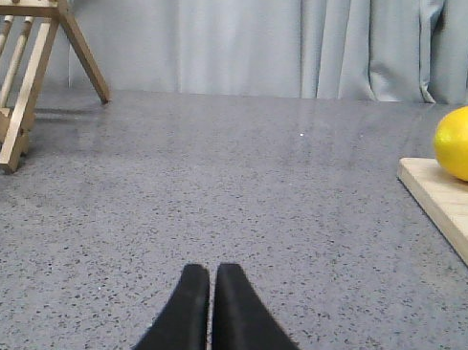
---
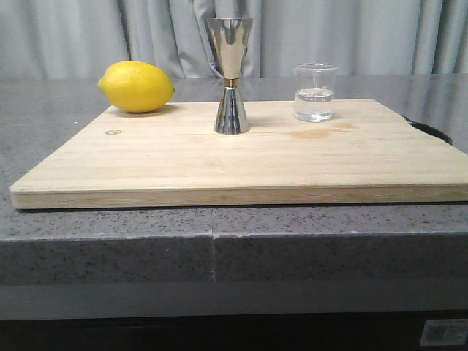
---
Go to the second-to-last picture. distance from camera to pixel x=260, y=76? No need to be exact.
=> 29 inches
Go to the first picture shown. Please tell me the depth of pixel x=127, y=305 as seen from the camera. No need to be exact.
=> 10 inches
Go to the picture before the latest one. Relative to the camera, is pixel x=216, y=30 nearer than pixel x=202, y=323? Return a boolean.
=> False
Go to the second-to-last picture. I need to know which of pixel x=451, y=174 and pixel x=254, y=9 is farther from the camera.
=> Pixel x=254, y=9
